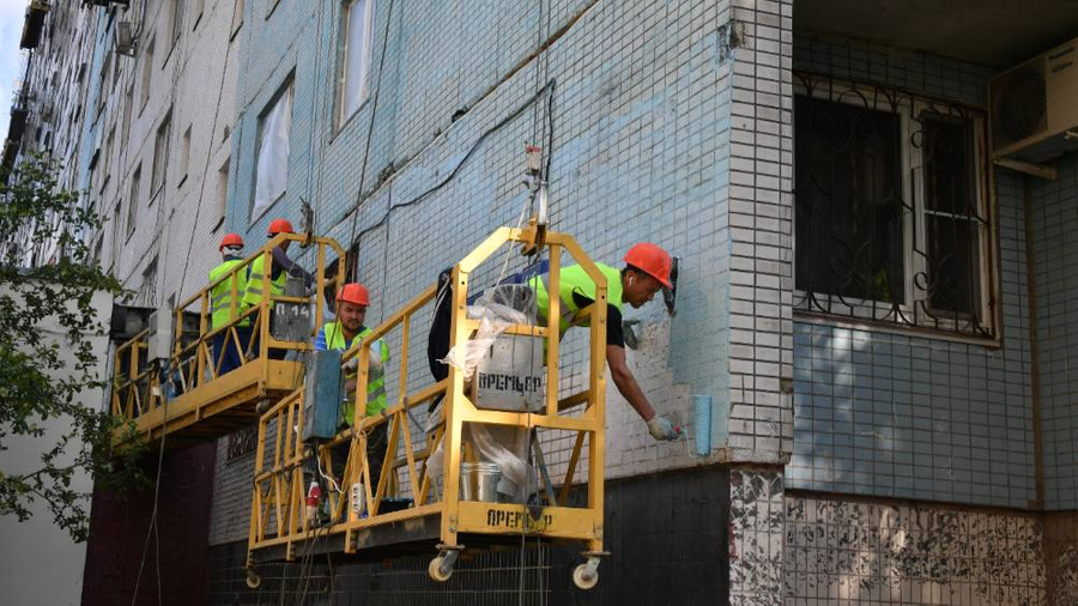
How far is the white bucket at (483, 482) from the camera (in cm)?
607.8
